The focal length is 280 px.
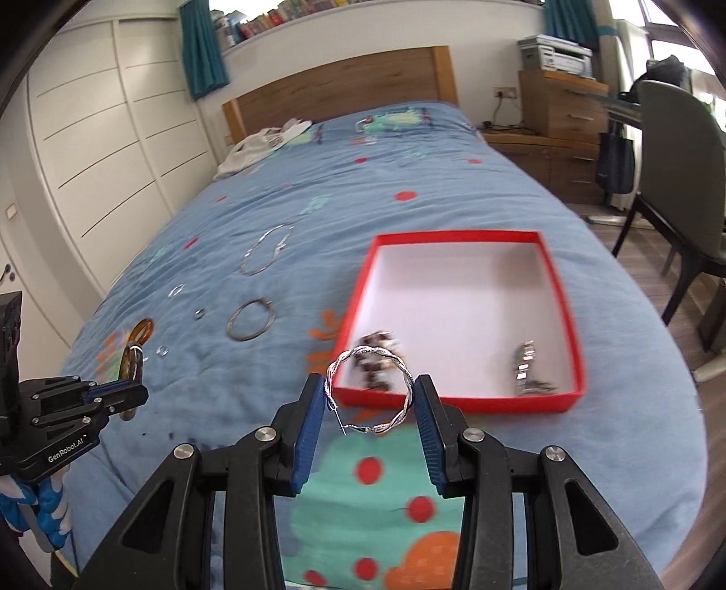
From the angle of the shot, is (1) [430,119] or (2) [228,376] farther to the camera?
(1) [430,119]

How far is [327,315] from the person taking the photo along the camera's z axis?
0.314m

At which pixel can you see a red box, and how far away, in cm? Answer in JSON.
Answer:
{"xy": [458, 236], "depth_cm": 31.2}

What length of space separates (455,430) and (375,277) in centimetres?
26.8

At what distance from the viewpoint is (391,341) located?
26.6cm

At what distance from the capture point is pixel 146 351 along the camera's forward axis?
35.3 centimetres

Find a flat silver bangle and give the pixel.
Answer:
(251, 318)

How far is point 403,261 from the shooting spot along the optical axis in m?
0.351

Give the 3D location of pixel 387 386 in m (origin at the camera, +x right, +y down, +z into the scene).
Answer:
(0.015, 0.066, 0.236)

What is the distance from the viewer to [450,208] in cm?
43.3

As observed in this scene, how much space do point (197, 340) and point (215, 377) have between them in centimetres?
9.0

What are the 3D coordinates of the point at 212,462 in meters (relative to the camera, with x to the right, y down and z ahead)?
(-0.047, 0.045, 0.064)

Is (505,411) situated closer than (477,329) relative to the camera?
Yes

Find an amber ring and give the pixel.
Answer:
(143, 331)

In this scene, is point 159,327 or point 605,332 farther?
point 159,327

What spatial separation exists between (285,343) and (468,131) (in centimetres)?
128.1

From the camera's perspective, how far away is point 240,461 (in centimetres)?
6.3

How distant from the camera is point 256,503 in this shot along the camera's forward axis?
0.050 metres

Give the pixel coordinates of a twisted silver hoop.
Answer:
[370, 392]

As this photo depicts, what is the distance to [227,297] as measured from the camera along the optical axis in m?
0.383

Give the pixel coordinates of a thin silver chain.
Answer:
[266,250]

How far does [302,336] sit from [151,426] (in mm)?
235
